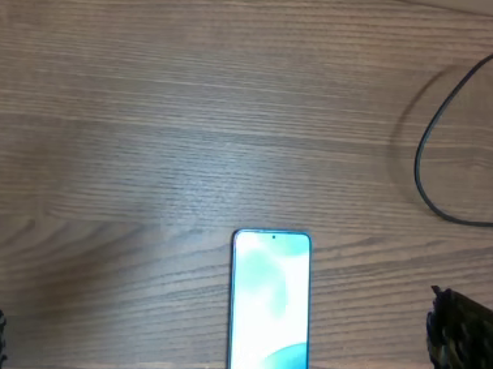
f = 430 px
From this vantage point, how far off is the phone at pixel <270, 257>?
391 mm, roughly.
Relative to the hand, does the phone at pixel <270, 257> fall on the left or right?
Easy: right.
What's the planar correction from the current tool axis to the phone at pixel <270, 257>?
It's 62 mm right and 176 mm down in the gripper's frame.
